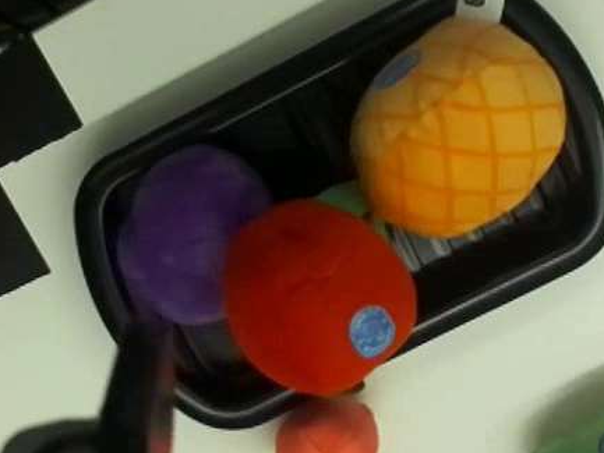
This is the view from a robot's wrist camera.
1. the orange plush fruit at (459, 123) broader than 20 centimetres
No.
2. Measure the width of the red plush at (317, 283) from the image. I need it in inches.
3 inches.
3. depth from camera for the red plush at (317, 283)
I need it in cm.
40 centimetres.
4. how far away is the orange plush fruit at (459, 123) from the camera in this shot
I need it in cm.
42 centimetres.
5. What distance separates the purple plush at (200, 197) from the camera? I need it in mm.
452 millimetres.
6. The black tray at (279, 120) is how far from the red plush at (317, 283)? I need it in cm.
11 centimetres.
